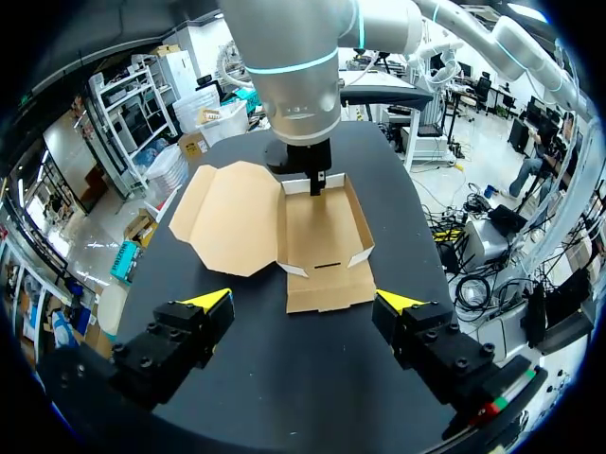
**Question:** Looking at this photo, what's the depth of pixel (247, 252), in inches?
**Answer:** about 10.9 in

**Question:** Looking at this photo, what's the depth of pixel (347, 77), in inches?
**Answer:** about 55.2 in

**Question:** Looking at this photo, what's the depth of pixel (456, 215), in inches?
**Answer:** about 45.7 in

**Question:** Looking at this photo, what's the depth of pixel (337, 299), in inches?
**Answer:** about 11.0 in

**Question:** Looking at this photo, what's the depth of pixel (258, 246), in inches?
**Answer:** about 11.4 in

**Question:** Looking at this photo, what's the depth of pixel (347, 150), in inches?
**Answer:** about 21.4 in

